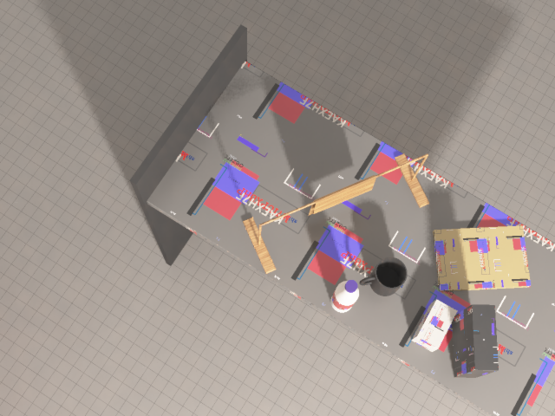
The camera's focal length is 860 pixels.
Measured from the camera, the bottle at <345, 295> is 2.16 meters away.
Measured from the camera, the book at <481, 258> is 2.36 meters away.
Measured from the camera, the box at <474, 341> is 2.09 meters away.
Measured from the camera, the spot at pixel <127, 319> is 3.13 meters away.
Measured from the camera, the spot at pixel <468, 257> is 2.36 meters away.
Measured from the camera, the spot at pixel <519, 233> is 2.38 meters away.
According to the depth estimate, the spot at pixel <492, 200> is 3.30 meters from the camera.
